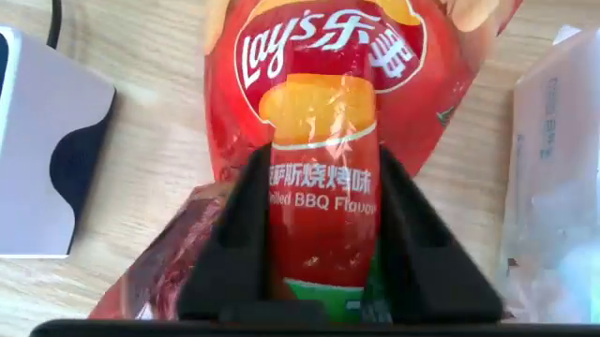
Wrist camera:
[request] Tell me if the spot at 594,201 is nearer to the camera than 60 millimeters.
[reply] nope
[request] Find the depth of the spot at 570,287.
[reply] 123 millimeters
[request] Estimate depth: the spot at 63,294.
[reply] 181 millimeters
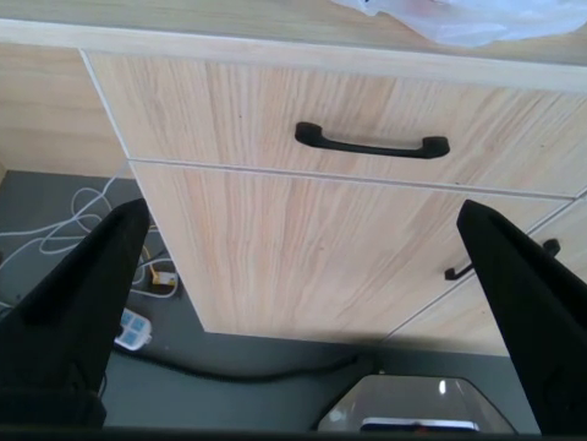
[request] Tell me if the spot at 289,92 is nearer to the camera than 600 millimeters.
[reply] yep
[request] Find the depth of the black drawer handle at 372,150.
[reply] 333 millimeters
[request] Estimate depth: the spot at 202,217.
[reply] 473 millimeters
